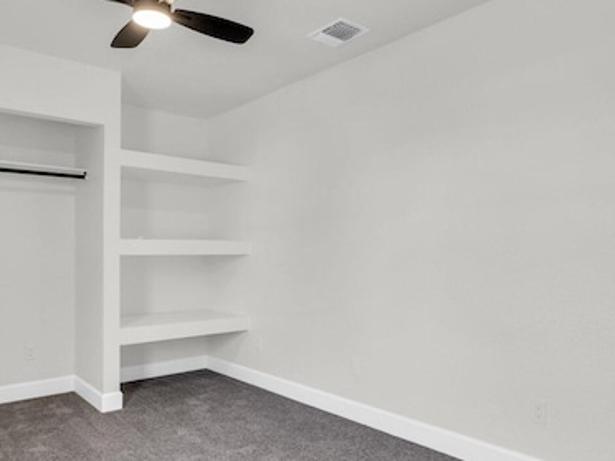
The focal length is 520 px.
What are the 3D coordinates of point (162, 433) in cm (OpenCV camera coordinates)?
(-94, 131, 330)

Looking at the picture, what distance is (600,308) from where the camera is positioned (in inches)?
96.0

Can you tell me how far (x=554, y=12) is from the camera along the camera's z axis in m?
2.62

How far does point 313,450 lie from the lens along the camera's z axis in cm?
306

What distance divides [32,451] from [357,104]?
300 centimetres

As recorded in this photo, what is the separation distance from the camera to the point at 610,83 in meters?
2.43

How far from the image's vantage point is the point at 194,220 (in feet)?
16.6

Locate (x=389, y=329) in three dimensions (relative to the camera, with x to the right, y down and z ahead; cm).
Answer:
(52, 64, 337)

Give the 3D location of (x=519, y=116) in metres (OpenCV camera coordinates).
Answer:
(1.11, -0.60, 2.76)

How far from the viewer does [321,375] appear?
385 centimetres

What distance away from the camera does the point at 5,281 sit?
3.90 meters

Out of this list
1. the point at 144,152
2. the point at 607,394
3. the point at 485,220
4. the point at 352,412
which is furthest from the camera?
the point at 144,152

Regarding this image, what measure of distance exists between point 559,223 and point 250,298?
271 cm

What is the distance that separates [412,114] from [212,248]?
2.06 metres

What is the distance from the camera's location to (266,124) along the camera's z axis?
4.44 m

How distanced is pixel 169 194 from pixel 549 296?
349cm

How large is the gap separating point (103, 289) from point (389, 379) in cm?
211

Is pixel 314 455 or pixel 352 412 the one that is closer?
pixel 314 455

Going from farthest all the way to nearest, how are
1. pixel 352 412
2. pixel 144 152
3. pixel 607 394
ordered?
1. pixel 144 152
2. pixel 352 412
3. pixel 607 394

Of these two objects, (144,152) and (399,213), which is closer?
(399,213)

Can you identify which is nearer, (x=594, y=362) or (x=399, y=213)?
(x=594, y=362)

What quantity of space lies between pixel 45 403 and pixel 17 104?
7.24 feet

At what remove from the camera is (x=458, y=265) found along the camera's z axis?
2.99 meters
